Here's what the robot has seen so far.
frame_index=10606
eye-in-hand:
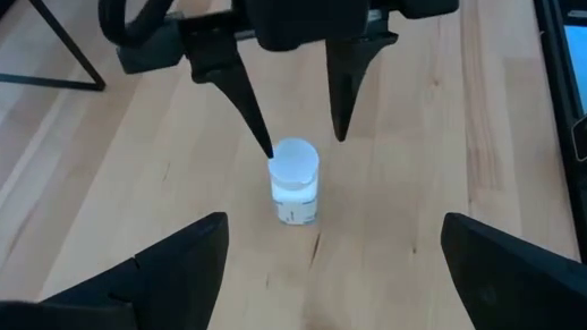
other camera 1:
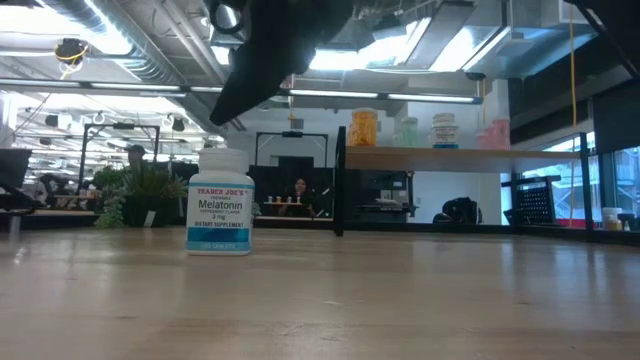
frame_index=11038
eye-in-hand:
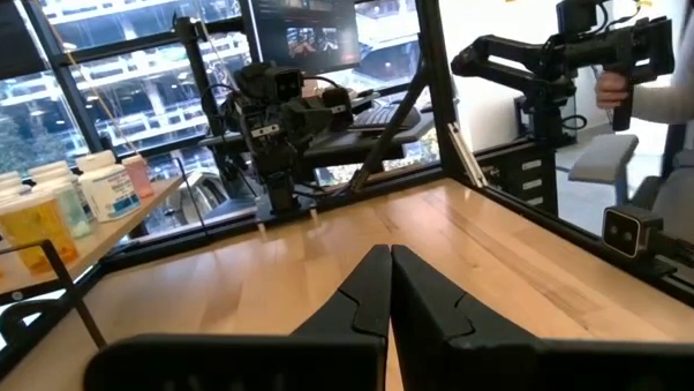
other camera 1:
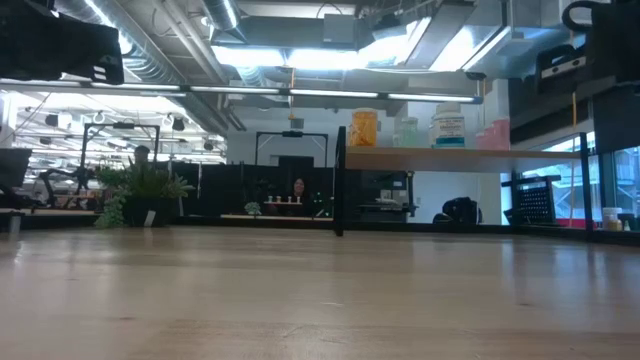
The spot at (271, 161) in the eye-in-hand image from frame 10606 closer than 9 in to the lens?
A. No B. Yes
A. No
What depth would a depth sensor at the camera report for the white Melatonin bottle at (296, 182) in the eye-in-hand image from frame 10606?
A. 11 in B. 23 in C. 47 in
A. 11 in
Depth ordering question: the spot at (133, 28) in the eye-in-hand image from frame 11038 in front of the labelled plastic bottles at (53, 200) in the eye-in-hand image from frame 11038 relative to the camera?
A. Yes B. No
B. No
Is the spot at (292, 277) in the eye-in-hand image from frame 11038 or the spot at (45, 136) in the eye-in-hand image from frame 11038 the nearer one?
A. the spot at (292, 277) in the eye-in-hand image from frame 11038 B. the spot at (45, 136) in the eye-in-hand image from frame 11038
A. the spot at (292, 277) in the eye-in-hand image from frame 11038
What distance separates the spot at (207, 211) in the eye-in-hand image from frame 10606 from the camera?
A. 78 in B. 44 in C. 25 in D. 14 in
D. 14 in
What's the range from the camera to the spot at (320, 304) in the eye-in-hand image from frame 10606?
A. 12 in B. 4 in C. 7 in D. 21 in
A. 12 in
